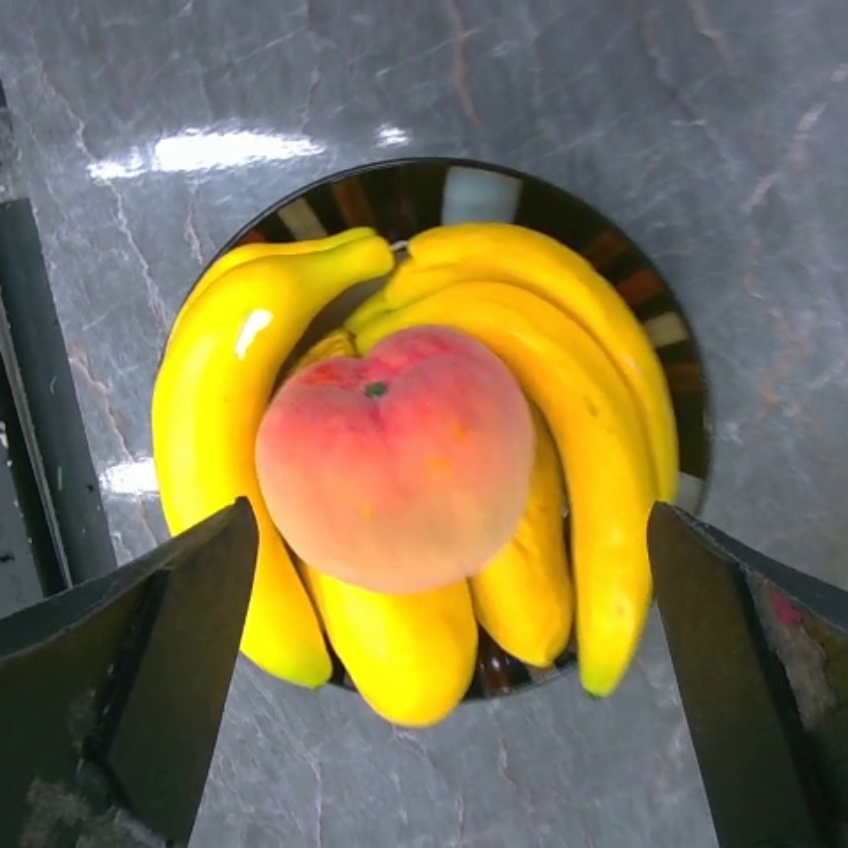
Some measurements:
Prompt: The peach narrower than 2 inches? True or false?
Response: false

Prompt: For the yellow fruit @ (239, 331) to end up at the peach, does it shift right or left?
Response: right

